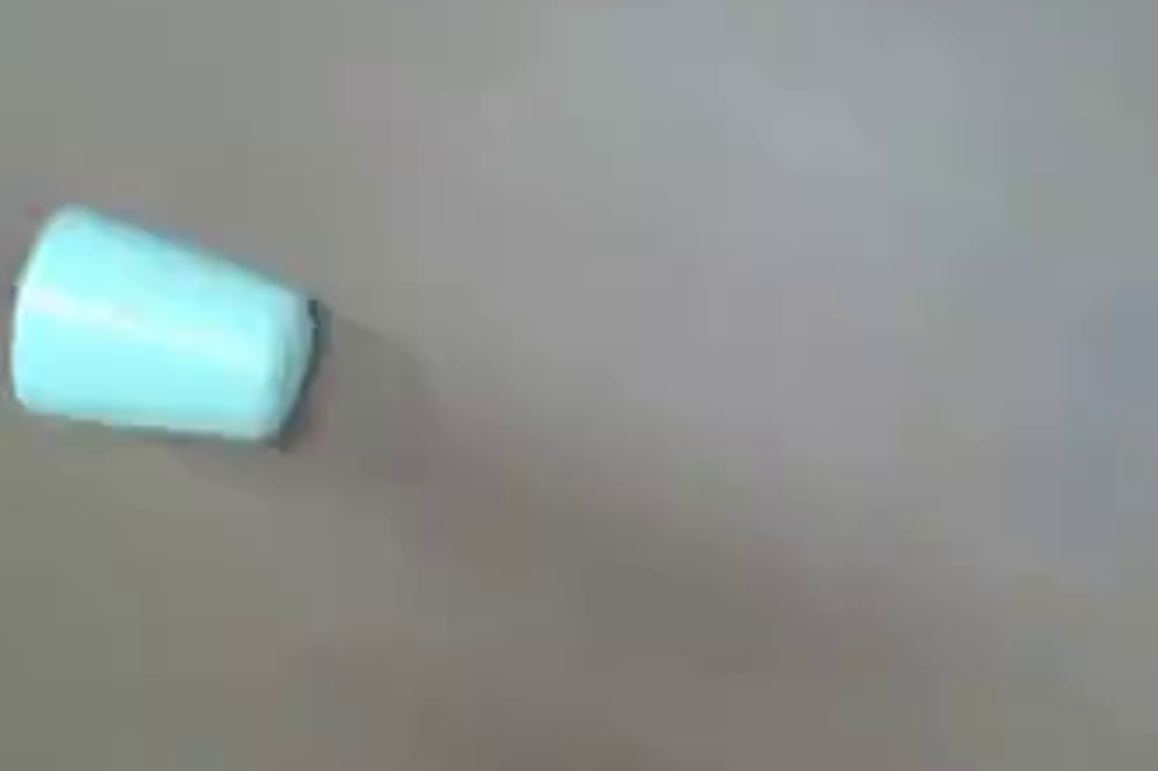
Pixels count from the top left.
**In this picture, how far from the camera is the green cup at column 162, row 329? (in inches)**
roughly 17.9 in

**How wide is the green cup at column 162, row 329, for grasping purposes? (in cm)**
roughly 6.8 cm

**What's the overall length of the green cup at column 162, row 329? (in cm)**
roughly 10.4 cm

